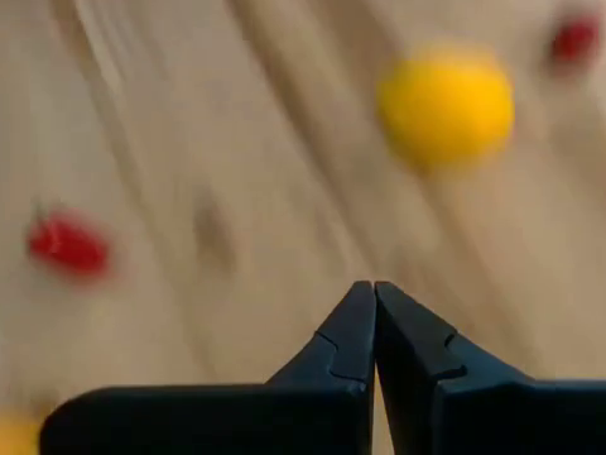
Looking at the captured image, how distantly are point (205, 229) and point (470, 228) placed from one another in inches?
5.61

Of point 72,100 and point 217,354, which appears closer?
point 217,354

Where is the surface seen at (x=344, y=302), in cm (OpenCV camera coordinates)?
(0.9, 1.6, 8.9)

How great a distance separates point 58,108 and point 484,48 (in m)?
0.260

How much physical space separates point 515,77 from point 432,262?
12.8 centimetres

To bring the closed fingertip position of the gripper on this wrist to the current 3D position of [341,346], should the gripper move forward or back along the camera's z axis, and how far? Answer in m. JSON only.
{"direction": "back", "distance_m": 0.039}

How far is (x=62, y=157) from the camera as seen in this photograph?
0.809ft

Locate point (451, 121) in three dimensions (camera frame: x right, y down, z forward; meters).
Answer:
(0.072, -0.051, 0.192)

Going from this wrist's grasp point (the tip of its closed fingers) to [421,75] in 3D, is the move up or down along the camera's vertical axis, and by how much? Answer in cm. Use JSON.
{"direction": "up", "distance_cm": 9.4}

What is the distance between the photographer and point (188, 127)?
245 mm

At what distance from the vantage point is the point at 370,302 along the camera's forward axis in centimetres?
8.8

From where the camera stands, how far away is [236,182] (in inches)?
9.15

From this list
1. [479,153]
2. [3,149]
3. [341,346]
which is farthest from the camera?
[3,149]

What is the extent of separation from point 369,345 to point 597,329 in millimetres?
186

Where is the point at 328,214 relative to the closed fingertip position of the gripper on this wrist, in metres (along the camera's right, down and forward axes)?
(-0.006, -0.026, 0.115)

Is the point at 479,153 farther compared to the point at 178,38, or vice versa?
the point at 178,38

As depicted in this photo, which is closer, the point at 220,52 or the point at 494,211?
the point at 494,211

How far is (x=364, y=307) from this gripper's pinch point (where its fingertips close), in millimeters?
23

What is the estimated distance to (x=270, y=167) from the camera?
0.233 meters

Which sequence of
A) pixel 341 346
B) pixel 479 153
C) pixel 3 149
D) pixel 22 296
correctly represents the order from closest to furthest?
pixel 341 346, pixel 479 153, pixel 22 296, pixel 3 149

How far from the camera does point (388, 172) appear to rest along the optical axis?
0.226 metres

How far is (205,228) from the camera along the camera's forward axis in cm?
22.6

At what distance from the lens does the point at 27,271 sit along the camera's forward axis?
0.229 metres

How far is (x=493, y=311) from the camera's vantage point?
0.199m

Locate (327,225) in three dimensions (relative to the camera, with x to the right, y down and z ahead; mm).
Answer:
(14, -1, 220)

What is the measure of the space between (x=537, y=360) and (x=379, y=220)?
10.5cm

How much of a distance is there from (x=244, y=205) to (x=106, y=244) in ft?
0.248
